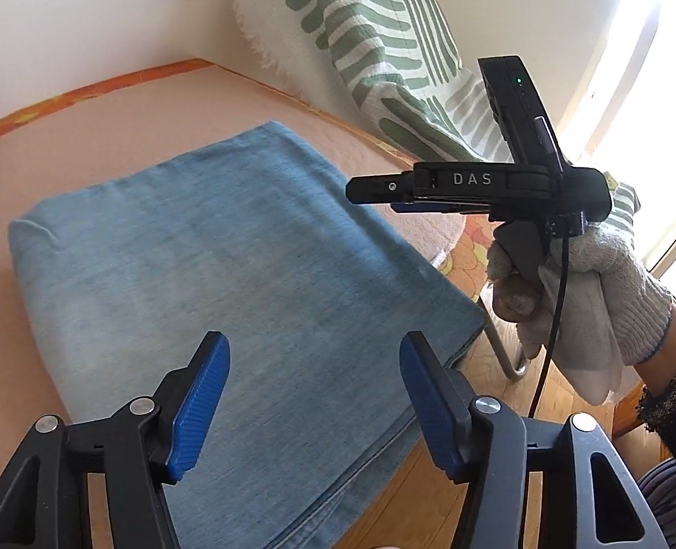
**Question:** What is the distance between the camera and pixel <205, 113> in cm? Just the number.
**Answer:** 40.0

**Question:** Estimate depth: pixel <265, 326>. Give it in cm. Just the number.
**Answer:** 18.4

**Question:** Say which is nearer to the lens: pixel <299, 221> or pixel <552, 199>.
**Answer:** pixel <552, 199>

